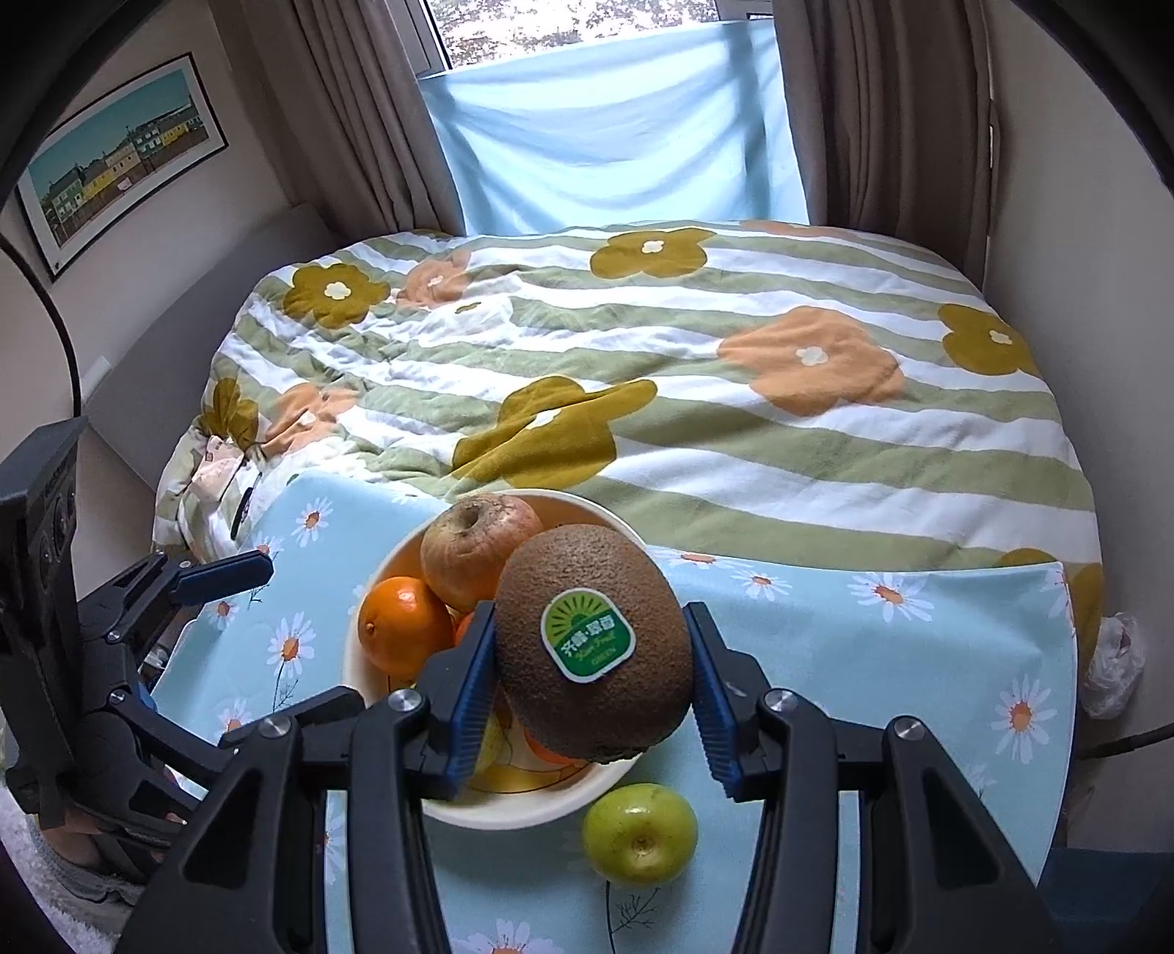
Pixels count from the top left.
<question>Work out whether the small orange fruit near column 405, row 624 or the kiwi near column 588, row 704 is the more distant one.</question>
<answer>The small orange fruit is farther.</answer>
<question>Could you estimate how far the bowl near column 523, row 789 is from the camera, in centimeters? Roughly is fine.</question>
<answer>It's 20 centimeters away.</answer>
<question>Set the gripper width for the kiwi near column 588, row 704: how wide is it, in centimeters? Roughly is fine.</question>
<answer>That'd be about 5 centimeters.</answer>
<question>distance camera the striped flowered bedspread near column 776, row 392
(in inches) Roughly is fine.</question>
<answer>Approximately 22 inches.</answer>
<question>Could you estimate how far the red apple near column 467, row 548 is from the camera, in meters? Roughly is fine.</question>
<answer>Around 0.22 meters.</answer>
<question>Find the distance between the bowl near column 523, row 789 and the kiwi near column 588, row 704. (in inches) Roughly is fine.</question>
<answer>It comes to 6 inches.</answer>
